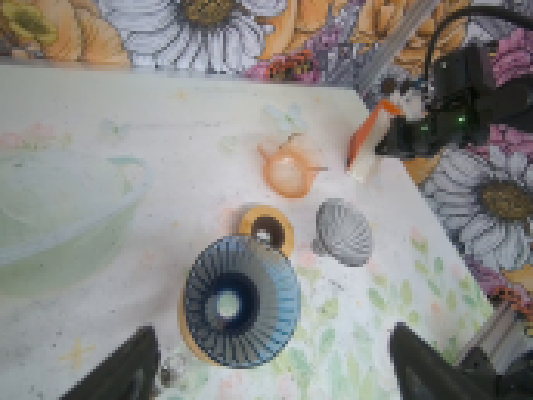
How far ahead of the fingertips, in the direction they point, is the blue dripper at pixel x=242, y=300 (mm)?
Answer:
approx. 122 millimetres
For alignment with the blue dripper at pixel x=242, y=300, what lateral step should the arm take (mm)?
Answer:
left 34 millimetres
